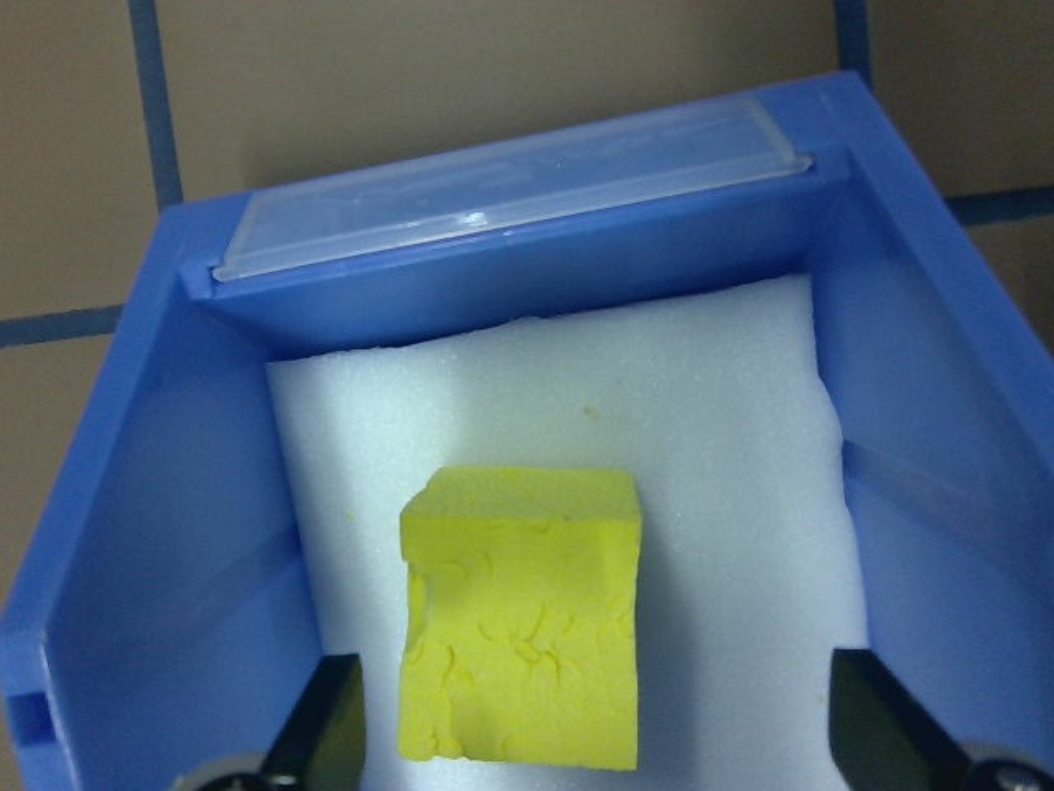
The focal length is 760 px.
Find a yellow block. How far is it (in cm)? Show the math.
Location: (521, 556)
Endpoints: (410, 615), (633, 619)
Apparent size = √((633 - 410)² + (619 - 615)²) = 223 px
True size ≈ 5.7 cm
Distance = focal length × true size / apparent size = 760 × 5.7 / 223 = 19.4 cm
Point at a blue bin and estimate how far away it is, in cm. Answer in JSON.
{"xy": [158, 638], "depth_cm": 17.3}
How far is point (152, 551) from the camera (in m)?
0.176
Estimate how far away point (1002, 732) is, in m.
0.166
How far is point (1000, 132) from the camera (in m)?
0.241
